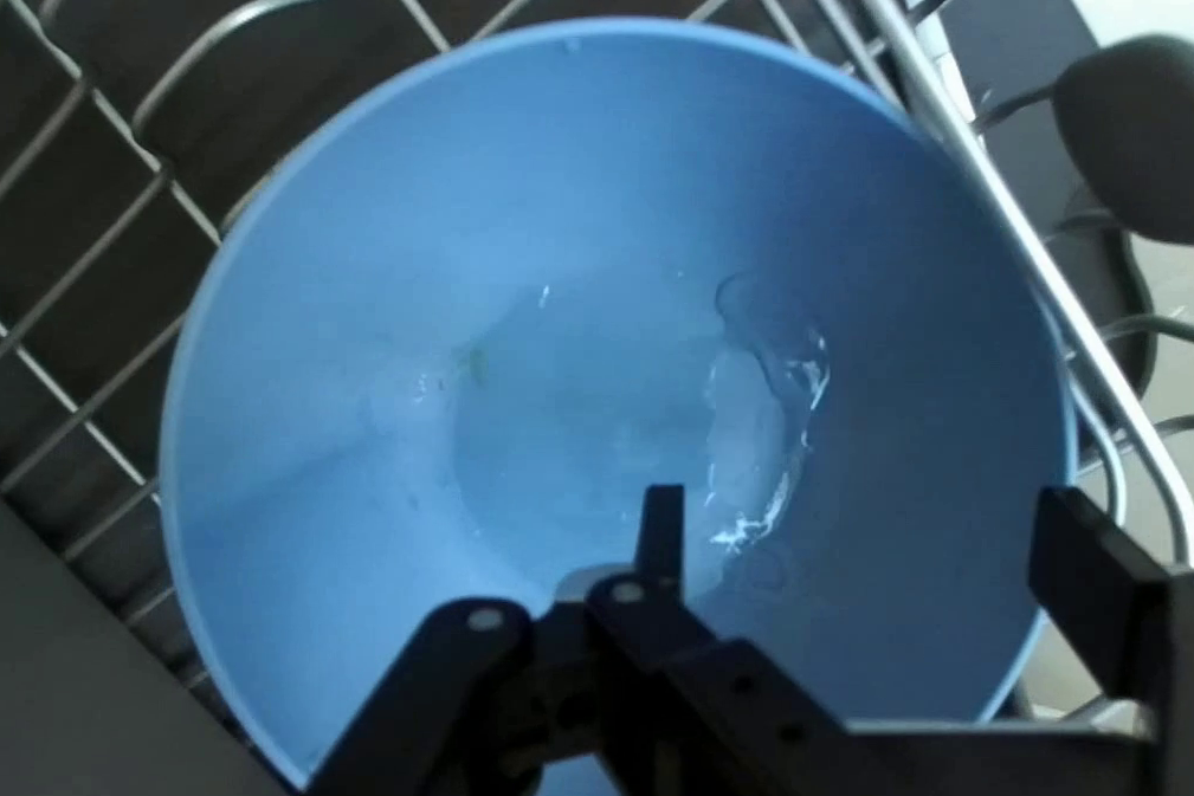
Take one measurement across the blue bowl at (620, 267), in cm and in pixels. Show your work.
Actual span: about 16.0 cm
Edge pixels: (165, 431), (1055, 341)
Apparent span = sqrt((1055 - 165)^2 + (431 - 341)^2) = 895 px
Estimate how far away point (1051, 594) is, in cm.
15.8
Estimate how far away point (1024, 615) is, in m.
0.176
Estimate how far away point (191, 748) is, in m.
0.300
